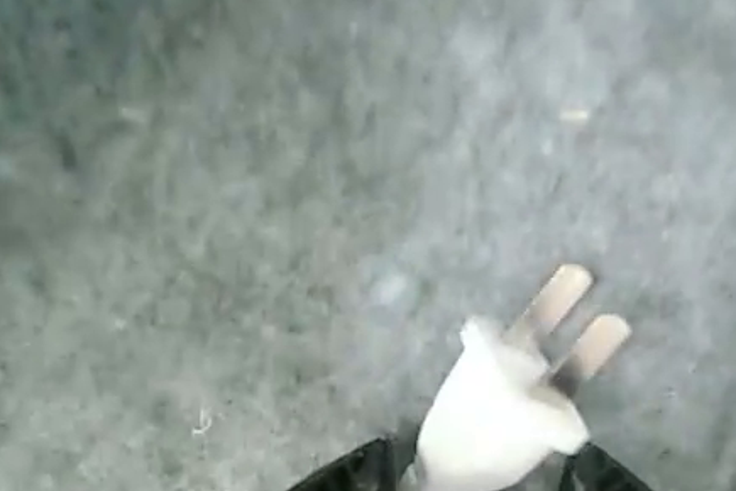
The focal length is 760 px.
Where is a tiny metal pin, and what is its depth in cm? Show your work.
Position in the image: (604, 336)
Endpoints: (559, 391), (620, 316)
Size in the image = √((620 - 559)² + (391 - 316)²) = 97 px
True size ≈ 1.5 cm
Distance = focal length × true size / size in the image = 760 × 1.5 / 97 = 11.8 cm
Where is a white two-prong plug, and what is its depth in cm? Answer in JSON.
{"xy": [503, 412], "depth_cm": 11.1}
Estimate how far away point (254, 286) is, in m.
0.116
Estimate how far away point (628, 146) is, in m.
0.113
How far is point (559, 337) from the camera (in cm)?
12.1
